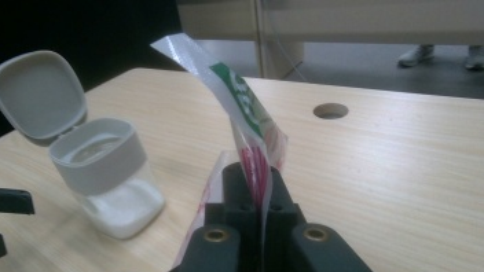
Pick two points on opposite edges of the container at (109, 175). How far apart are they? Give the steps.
Physical span ≈ 19.4 cm
Edge pixels: (16, 58), (150, 220)
Span in pixels = √((150 - 16)² + (220 - 58)²) = 210 px
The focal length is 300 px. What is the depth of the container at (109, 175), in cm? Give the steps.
Distance from the camera = focal length × physical span / span in pixels = 300 × 19.4 / 210 = 27.7 cm
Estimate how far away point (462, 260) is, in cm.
23.3
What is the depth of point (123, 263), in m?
0.29
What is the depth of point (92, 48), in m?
1.01
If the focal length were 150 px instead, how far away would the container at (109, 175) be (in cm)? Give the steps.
Distance from the camera = focal length × physical span / span in pixels = 150 × 19.4 / 210 = 13.9 cm
